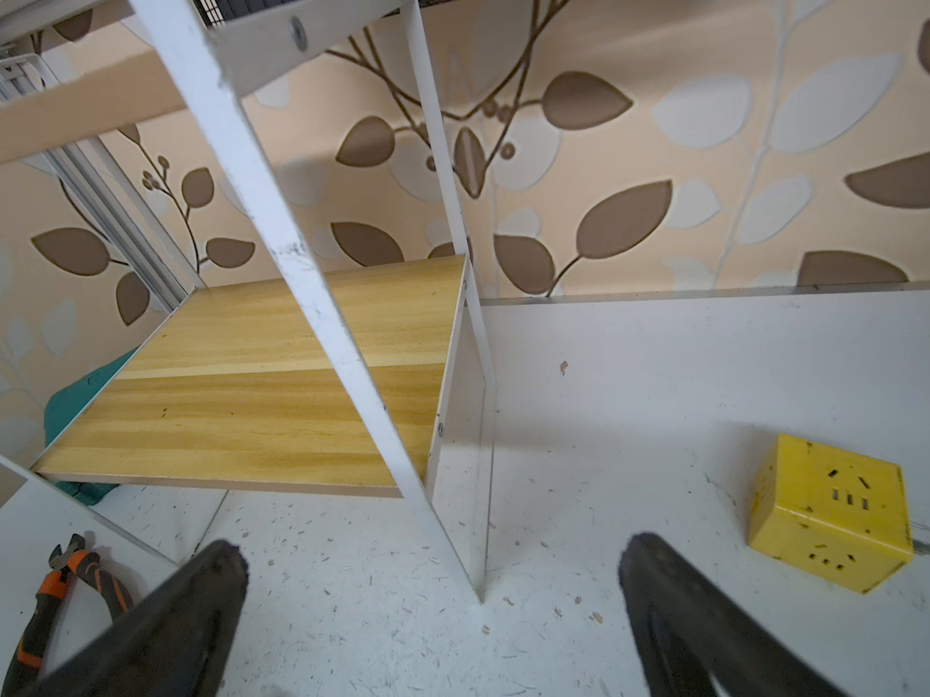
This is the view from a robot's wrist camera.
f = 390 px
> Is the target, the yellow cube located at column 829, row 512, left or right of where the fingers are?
Right
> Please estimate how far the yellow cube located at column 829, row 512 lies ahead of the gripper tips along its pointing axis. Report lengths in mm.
~105mm
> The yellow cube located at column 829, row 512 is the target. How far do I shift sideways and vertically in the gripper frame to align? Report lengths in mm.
Right 239mm, then down 102mm
